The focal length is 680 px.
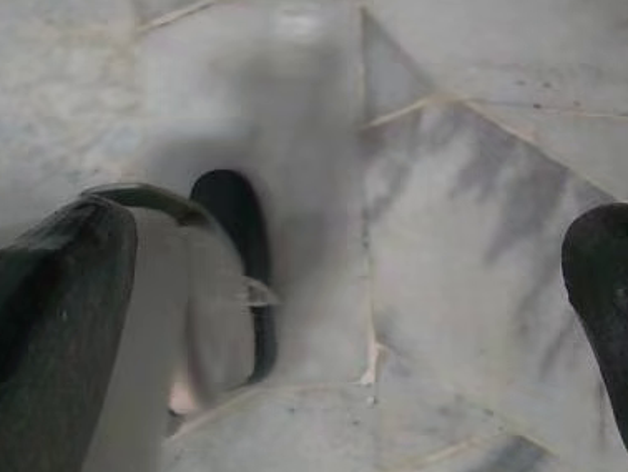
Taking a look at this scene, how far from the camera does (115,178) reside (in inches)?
24.94

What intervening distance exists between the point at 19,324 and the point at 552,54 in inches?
25.58

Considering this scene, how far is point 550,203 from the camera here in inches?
25.49

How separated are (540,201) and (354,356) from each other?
0.229 metres

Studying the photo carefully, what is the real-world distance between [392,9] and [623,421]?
58.7 centimetres

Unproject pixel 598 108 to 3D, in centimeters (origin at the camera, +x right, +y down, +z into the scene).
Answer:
(27.1, -12.1, 64.2)

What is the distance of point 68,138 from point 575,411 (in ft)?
1.794

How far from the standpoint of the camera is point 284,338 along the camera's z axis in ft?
2.119

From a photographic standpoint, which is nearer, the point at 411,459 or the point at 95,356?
the point at 95,356

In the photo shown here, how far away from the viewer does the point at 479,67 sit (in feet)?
2.080

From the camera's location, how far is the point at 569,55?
636 millimetres

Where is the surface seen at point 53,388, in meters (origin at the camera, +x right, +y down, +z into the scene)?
(-0.028, 0.016, 0.072)

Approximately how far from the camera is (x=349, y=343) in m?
0.648

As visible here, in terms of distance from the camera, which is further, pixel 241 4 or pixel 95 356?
pixel 241 4

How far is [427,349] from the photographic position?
2.137 feet

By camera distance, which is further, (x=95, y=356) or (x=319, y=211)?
(x=319, y=211)

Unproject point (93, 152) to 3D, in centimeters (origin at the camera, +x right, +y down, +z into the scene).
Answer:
(-20.9, -8.0, 63.1)

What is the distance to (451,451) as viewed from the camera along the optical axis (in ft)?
2.164

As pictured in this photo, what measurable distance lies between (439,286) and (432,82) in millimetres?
193

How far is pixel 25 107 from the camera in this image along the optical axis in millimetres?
625

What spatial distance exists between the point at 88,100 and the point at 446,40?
1.124 ft
